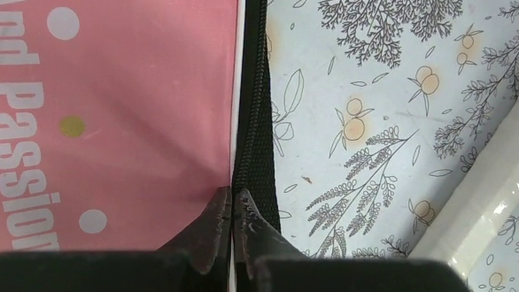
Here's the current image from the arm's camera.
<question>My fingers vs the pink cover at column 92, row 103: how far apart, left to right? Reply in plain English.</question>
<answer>It's 5.3 cm left.</answer>
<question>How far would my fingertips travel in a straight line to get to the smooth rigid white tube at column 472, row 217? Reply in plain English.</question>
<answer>Estimated at 11.8 cm.</answer>
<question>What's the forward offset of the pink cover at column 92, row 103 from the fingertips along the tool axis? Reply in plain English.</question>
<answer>1.5 cm ahead.</answer>
